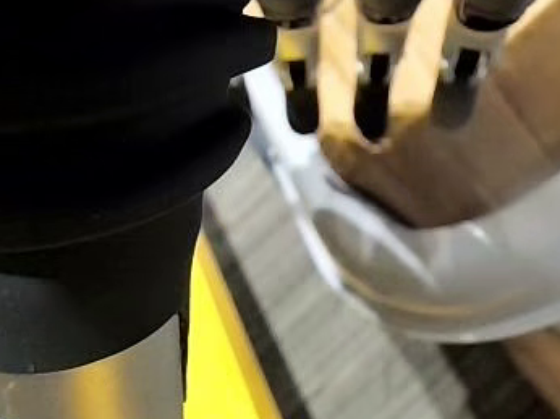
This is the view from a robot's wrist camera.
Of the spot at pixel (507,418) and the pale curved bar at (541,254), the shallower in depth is the pale curved bar at (541,254).
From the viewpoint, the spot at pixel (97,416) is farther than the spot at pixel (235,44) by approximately 0.03 m.
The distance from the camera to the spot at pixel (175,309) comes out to 0.10 m.
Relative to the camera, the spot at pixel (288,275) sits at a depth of 0.77 m.
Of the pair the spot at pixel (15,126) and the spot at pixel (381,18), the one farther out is the spot at pixel (381,18).
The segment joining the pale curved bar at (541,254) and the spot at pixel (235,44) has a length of 0.11 m.
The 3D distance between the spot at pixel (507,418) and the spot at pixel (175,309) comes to 0.54 m.
